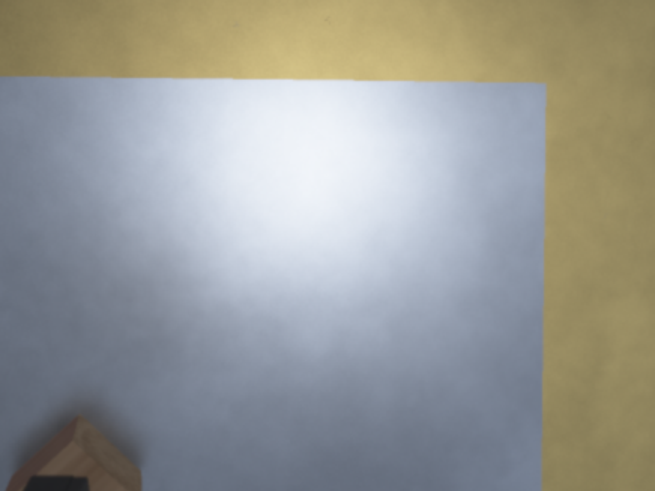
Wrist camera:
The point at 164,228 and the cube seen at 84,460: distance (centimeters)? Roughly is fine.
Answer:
10 centimeters
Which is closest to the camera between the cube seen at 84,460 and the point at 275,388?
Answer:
The cube seen at 84,460
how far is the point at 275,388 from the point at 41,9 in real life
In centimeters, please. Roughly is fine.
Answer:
19 centimeters
